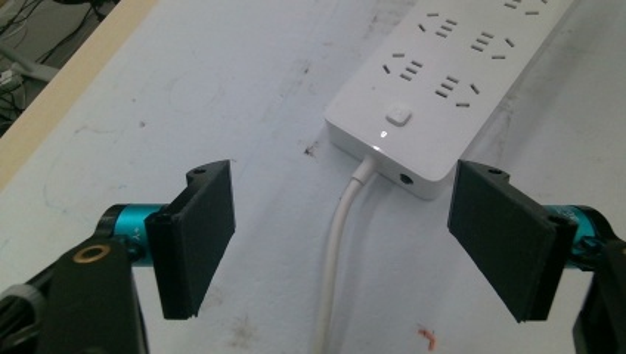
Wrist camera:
Q: How far into the scene is the power strip at pixel column 434, row 81, counting from the camera? In m, please. No need to be exact.
A: 0.20
Q: what is distance of the point at column 130, row 143 to the camera
In m, please. No need to be exact.
A: 0.27
Q: Between the point at column 368, row 27 and the point at column 307, row 236, which is nearer the lens?
A: point at column 307, row 236
Q: Say the depth of the point at column 387, row 242. In m, please. No need to be exact.
A: 0.20
Q: Which of these is closer to the viewer: the point at column 579, row 244 or the point at column 421, row 195?
A: point at column 579, row 244
Q: how far away is the point at column 358, row 202 from the camera in this shot
In m, please. No need to be exact.
A: 0.21
